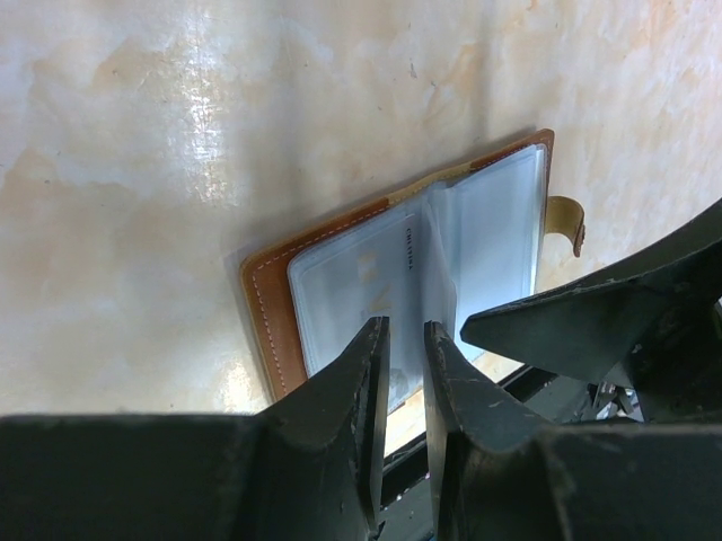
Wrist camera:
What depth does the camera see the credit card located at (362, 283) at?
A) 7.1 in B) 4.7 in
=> A
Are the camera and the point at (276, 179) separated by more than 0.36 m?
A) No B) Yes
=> A
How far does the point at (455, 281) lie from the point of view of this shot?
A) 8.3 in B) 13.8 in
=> A
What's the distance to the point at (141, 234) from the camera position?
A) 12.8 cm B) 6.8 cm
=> A
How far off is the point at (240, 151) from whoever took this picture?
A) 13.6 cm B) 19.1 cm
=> A
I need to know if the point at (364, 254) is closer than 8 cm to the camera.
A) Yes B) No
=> B
